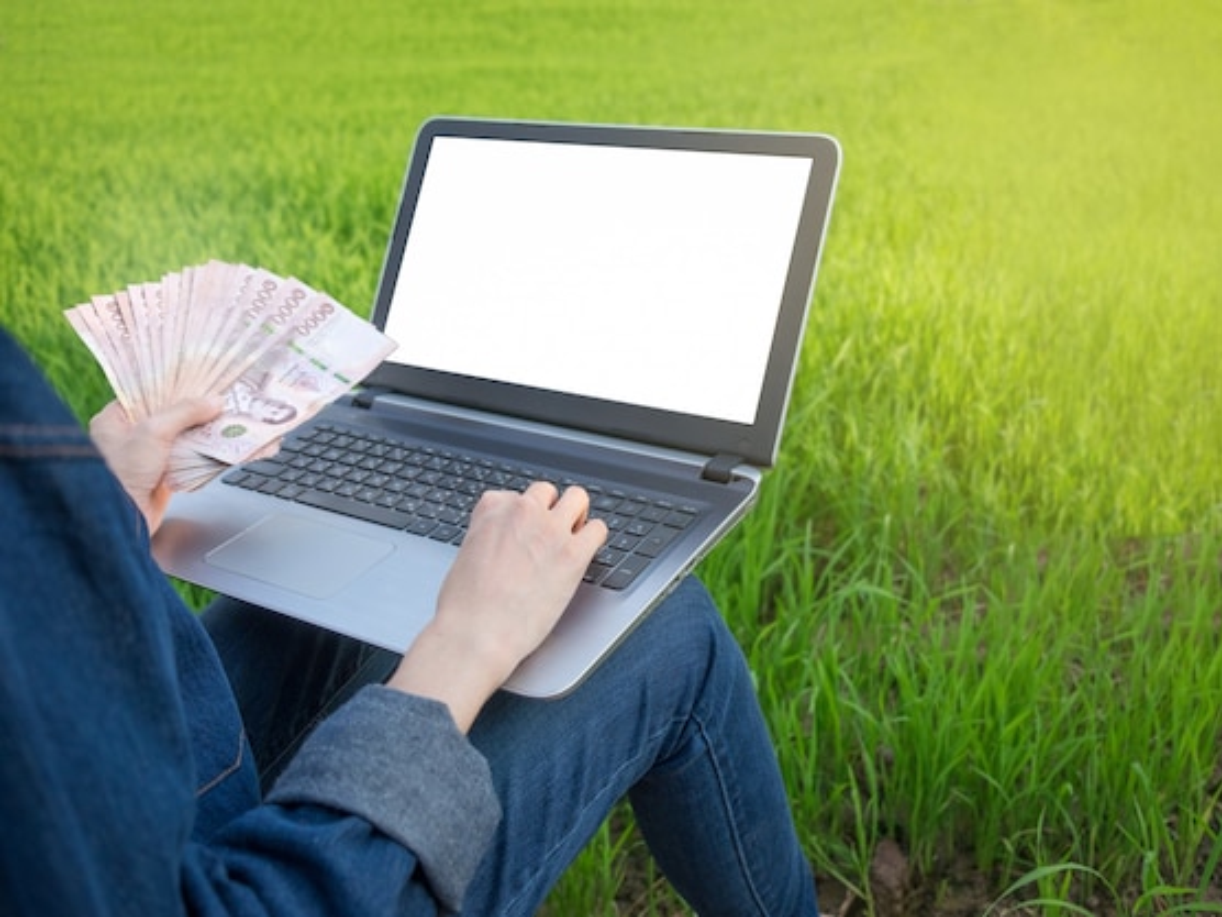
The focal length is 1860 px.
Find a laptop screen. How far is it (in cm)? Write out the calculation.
Location: (601, 264)
Endpoints: (390, 260), (812, 269)
Size in the image = √((812 - 390)² + (269 - 260)²) = 422 px
Real size ≈ 32.4 cm
Depth = focal length · real size / size in the image = 1860 · 32.4 / 422 = 142.8 cm
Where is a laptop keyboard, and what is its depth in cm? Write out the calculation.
Location: (449, 495)
Endpoints: (229, 473), (678, 535)
Size in the image = √((678 - 229)² + (535 - 473)²) = 453 px
Real size ≈ 32.9 cm
Depth = focal length · real size / size in the image = 1860 · 32.9 / 453 = 135.1 cm
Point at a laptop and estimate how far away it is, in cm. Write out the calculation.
Location: (543, 374)
Endpoints: (247, 599), (834, 144)
Size in the image = √((834 - 247)² + (599 - 144)²) = 743 px
Real size ≈ 55.2 cm
Depth = focal length · real size / size in the image = 1860 · 55.2 / 743 = 138.2 cm
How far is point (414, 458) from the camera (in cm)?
139.3
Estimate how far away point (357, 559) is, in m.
1.259
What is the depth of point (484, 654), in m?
1.034
